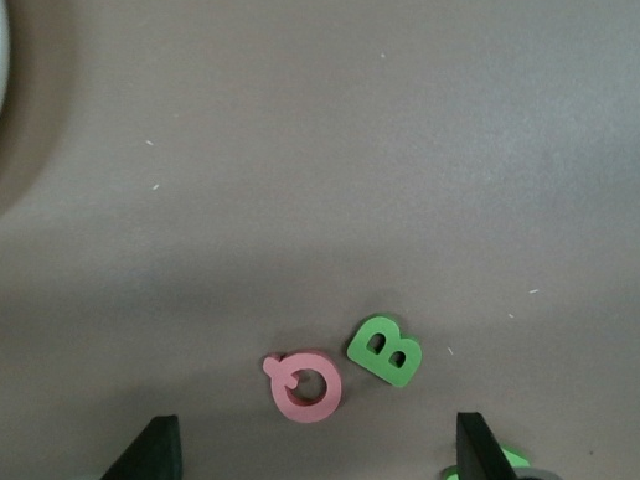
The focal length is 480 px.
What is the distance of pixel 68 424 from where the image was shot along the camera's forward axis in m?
0.237

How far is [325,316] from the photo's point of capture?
222mm

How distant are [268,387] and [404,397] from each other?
0.064 metres

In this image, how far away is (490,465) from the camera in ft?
0.369

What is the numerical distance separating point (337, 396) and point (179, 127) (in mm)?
143

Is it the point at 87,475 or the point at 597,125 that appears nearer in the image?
the point at 597,125

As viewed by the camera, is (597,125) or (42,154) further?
(42,154)

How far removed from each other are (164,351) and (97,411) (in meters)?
0.045

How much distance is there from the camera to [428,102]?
21.3 centimetres

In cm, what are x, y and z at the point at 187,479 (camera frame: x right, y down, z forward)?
(-6.4, 11.6, 23.3)

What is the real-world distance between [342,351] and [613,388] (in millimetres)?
126

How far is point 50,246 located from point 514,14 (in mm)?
238

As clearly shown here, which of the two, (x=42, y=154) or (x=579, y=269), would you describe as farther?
(x=42, y=154)

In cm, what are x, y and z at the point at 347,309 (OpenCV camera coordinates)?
(1.3, 3.2, 22.1)

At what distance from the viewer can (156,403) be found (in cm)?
23.2

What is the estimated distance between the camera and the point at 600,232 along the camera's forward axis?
0.208 m

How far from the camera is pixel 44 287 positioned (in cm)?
23.5

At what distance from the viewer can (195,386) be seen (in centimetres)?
23.0

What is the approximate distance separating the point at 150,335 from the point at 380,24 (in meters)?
0.178

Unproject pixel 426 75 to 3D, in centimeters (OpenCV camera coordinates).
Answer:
(4.7, -7.4, 21.2)

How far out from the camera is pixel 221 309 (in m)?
0.227
